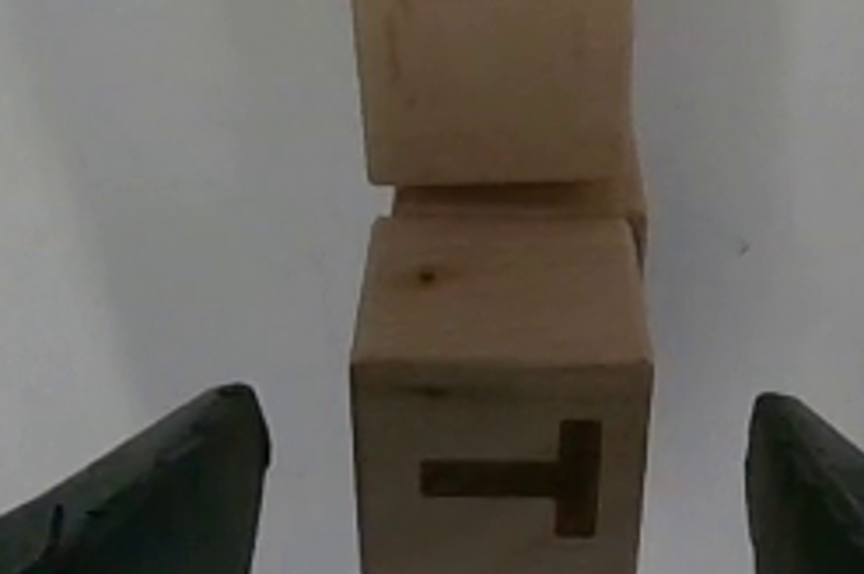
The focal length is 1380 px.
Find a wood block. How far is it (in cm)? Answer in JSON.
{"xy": [501, 358], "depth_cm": 13.6}
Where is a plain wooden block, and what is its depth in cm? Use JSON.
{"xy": [617, 197], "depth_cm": 16.0}
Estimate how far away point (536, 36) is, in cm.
14.8
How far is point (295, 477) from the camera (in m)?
0.29
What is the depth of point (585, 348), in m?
0.14
